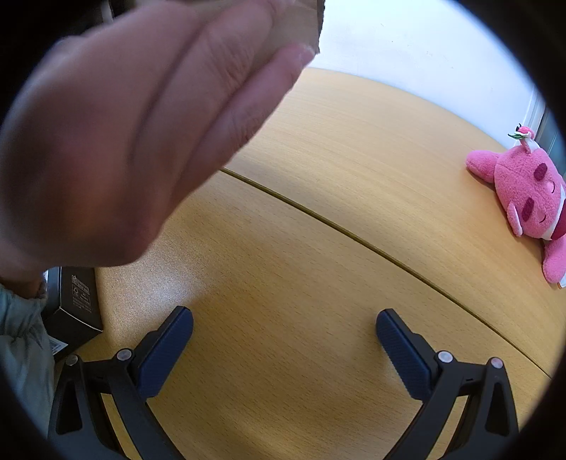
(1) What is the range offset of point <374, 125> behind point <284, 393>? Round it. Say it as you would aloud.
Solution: Fifteen centimetres
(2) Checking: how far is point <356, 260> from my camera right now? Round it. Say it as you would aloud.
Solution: Thirteen centimetres
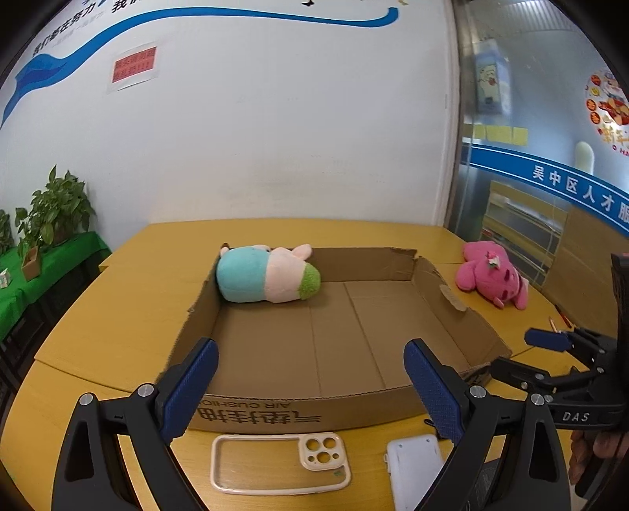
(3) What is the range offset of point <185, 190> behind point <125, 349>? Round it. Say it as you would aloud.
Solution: Fifty-four centimetres
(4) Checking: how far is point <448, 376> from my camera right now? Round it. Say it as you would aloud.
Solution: Eight centimetres
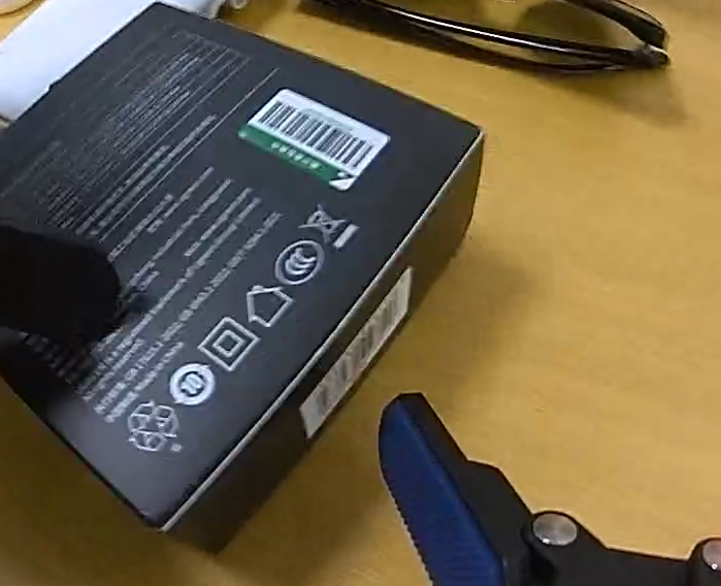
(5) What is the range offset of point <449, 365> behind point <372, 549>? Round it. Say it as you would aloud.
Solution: Two centimetres
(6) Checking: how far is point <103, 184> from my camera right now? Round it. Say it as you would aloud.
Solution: Thirteen centimetres
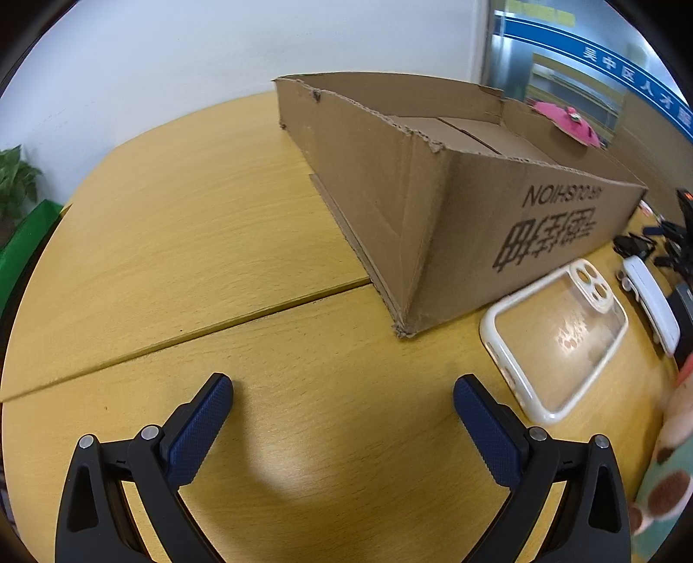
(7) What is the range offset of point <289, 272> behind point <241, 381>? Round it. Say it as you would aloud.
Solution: Four centimetres
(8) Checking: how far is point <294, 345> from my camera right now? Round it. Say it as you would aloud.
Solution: Twelve centimetres
